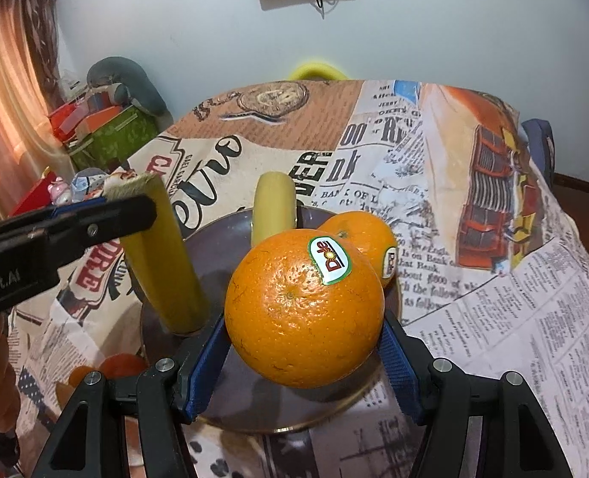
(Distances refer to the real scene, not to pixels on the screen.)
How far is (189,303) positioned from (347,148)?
0.266 m

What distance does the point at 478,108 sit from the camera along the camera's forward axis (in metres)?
0.305

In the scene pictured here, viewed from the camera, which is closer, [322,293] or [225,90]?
[322,293]

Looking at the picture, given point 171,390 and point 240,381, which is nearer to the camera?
point 171,390

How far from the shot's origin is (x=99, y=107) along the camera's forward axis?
1.017m

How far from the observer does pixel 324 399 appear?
129mm

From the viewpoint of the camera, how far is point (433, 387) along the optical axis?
62 mm

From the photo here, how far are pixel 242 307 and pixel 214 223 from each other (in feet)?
0.557

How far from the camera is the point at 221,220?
0.247 m

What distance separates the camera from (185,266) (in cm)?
15.1

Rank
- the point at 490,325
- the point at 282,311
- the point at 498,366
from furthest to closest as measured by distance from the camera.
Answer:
the point at 490,325
the point at 498,366
the point at 282,311

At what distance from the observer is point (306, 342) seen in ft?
0.265

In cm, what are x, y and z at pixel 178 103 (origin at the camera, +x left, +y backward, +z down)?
(67.7, -128.1, -79.1)

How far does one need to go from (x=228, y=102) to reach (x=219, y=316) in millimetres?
451

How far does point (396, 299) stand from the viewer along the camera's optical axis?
0.164 meters

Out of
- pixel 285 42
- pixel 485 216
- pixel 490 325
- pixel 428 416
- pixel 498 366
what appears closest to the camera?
pixel 428 416

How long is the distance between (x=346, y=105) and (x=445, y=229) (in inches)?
11.55

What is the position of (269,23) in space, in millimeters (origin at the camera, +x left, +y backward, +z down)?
(118, -889, -973)

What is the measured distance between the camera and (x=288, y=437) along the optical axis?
4.84 inches

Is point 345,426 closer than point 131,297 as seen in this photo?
Yes

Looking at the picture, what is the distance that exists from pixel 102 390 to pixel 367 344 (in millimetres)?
92

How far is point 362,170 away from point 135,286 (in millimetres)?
271

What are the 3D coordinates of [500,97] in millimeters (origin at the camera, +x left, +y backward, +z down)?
(-960, -821, -683)
